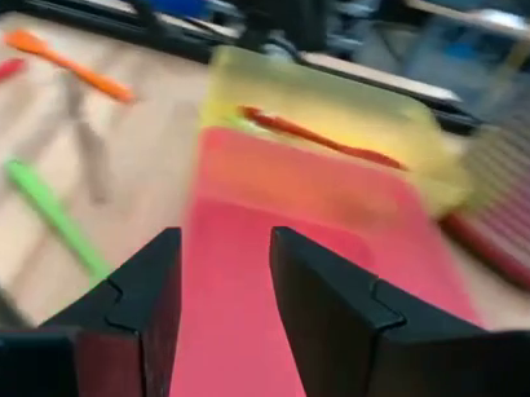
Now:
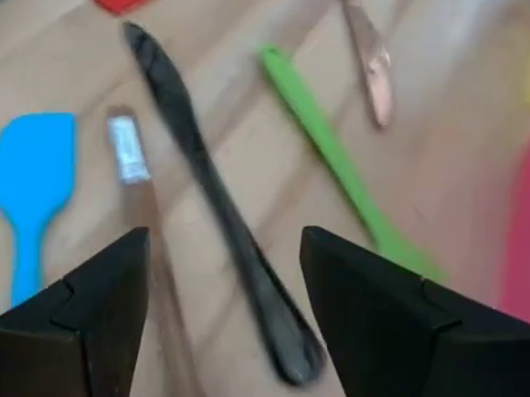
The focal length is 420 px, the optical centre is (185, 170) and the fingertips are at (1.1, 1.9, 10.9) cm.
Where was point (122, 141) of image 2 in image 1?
out of view
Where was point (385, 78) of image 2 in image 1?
[105, 168]
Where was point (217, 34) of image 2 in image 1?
out of view
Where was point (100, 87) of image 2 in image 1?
out of view
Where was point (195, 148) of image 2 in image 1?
out of view
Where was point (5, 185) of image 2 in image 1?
out of view
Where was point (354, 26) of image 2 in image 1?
[83, 137]
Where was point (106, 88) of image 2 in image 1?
out of view
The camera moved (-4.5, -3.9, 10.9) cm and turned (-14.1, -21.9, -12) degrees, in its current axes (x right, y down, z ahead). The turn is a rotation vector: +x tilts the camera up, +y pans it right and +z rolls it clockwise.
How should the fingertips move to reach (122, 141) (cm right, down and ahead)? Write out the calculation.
Same point in image 1: out of view, so can't triangulate
Depth ≈ 21.7 cm
Right of the camera = (x - centre x) × depth / focal length = (122 - 185) × 21.7 / 420 = -3.3 cm
Down from the camera = (y - centre y) × depth / focal length = (141 - 170) × 21.7 / 420 = -1.5 cm
Offset = (right, down, depth) - fingertips = (-3.3, -1.5, 21.7) - (1.1, 1.9, 10.9) = (-4.4, -3.4, 10.8) cm
Between the fingers? no
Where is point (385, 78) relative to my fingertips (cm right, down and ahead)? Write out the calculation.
Same point in image 1: (105, 168)
Lens distortion: small
Corrected for the turn = (105, 168) rotated by (14.1, 21.9, 12) degrees = (281, 62)
Shift in x = 281 - 385 = -104 px
Pixels from centre = 281 - 185 = 96 px
Depth = (focal length × move right - pixels from centre × move ahead) / shift = (420 × (-4.5) - 96 × 10.9) / (-104) = (-1890 - 1046.4) / (-104) = -2936.4 / (-104) = 28.2 cm
Right of the camera ≈ 13.6 cm
Down from the camera ≈ -6.3 cm
Offset = (right, down, depth) - fingertips = (13.6, -6.3, 28.2) - (1.1, 1.9, 10.9) = (12.5, -8.2, 17.3) cm
Between the fingers? no
